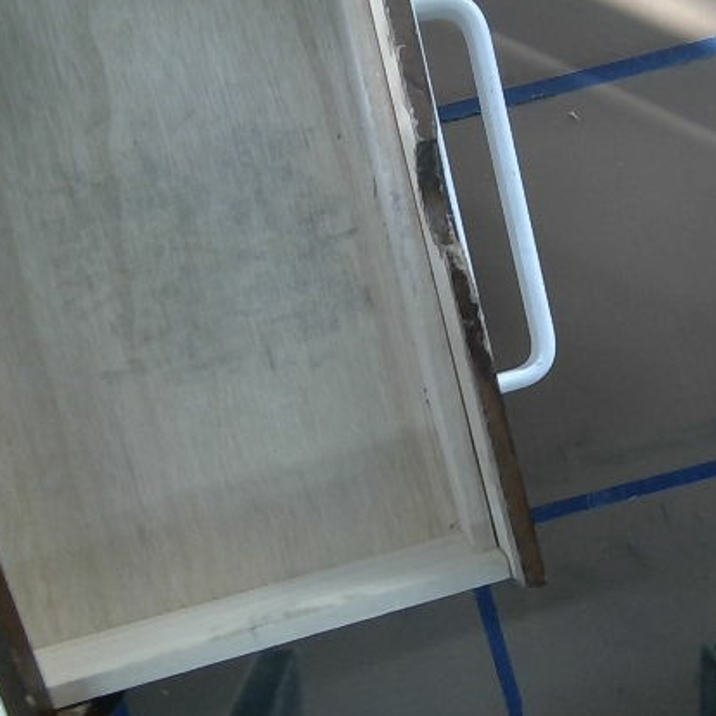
how far do my fingers have to go to hit the handle, each way
Give it in centimeters. Answer: 0.8 centimeters to the left, 18.8 centimeters up and 17.4 centimeters forward
